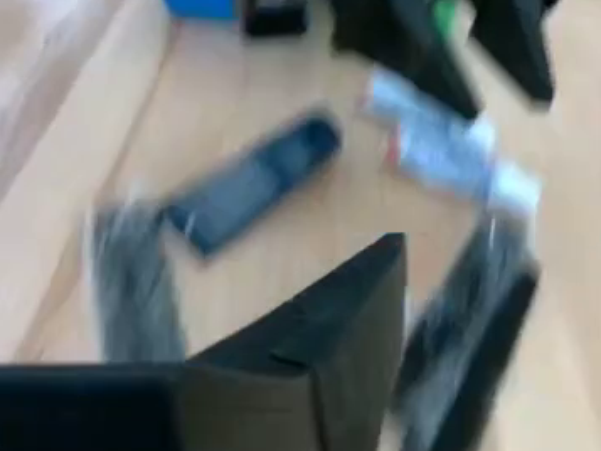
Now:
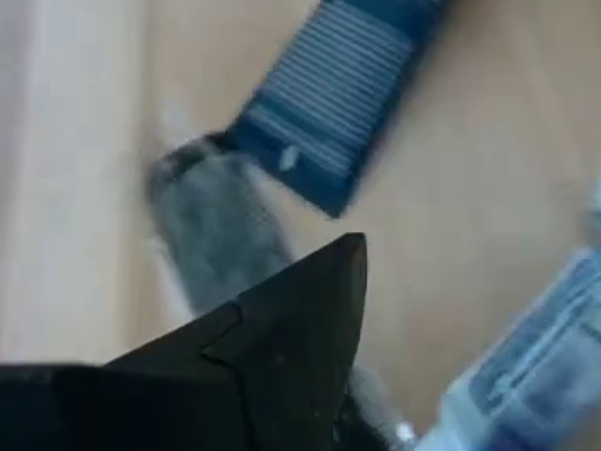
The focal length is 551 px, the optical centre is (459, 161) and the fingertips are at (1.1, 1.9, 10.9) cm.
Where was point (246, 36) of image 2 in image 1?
[188, 158]
